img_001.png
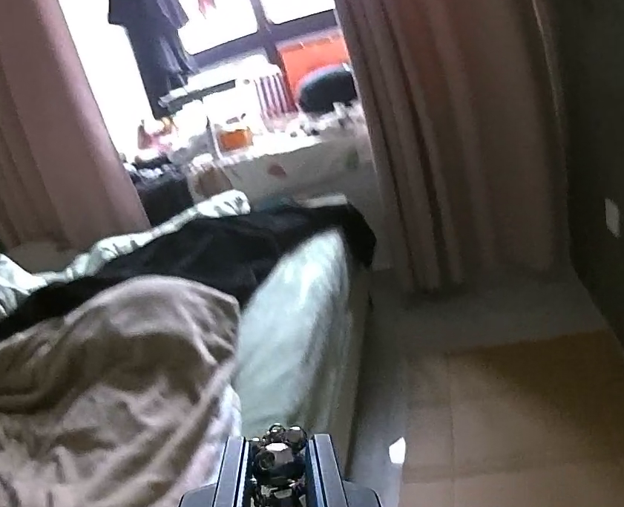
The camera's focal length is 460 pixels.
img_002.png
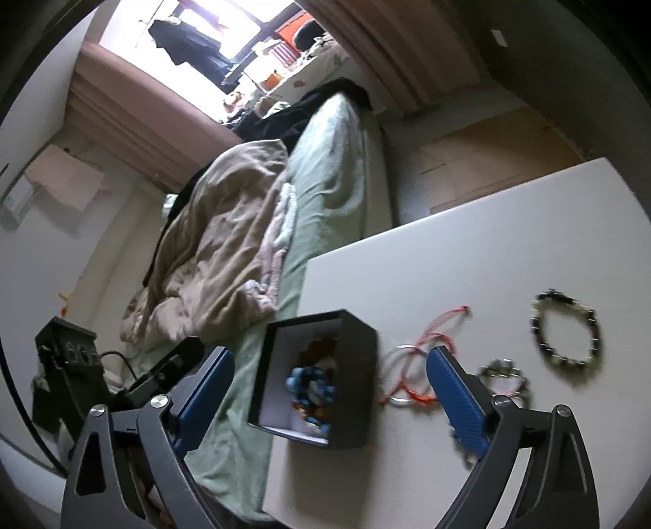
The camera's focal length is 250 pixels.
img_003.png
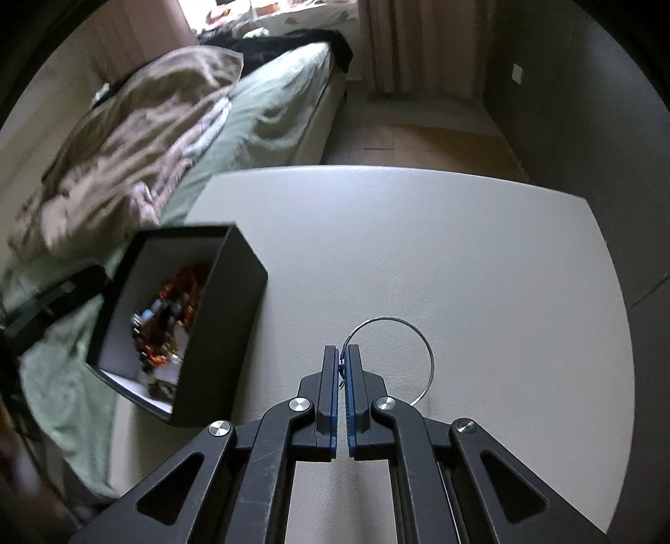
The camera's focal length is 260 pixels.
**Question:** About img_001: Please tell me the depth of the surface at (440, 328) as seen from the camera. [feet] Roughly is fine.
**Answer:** The surface at (440, 328) sits about 5 ft away.

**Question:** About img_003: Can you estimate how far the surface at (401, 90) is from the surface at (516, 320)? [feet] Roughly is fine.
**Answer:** Roughly 5 ft in a straight line.

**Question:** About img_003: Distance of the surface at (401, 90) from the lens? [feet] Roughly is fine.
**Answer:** That's 4 ft.

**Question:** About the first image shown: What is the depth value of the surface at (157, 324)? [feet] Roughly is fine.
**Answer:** About 2 ft.

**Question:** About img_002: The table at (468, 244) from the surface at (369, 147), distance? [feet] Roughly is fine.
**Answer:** I get 3 ft.

